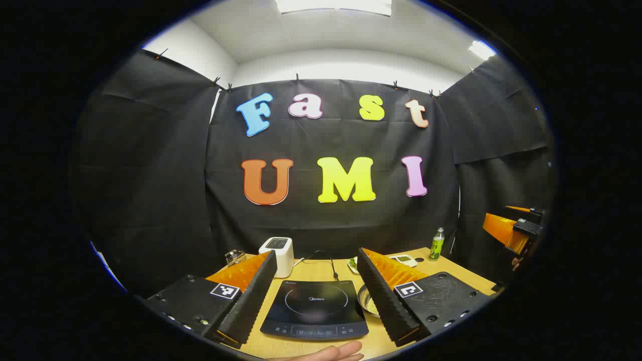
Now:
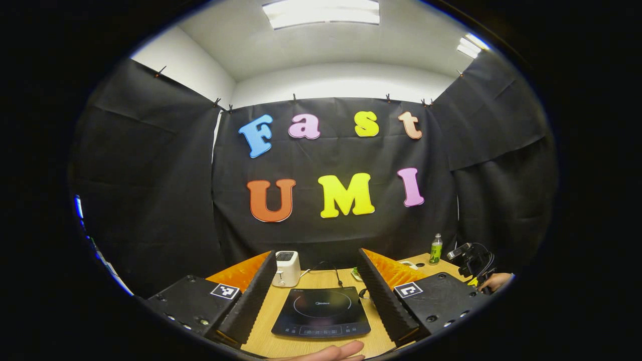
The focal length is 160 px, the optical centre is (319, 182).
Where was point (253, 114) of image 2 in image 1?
[252, 92]
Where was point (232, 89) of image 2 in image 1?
[233, 70]
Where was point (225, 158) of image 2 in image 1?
[221, 137]
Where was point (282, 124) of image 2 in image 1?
[282, 102]
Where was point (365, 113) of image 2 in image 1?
[371, 97]
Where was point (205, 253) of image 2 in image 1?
[195, 237]
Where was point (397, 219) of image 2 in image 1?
[398, 209]
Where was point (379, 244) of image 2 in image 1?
[379, 235]
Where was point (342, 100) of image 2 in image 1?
[348, 82]
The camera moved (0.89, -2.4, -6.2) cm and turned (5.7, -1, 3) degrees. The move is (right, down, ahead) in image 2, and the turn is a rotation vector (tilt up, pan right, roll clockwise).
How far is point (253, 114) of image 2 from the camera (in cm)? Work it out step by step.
Same point in image 1: (252, 92)
Lens distortion: too large to triangulate
Depth by eye ~ 110.5 cm
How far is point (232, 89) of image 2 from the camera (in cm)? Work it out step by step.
Same point in image 1: (233, 70)
Lens distortion: too large to triangulate
Depth by eye ~ 166.9 cm
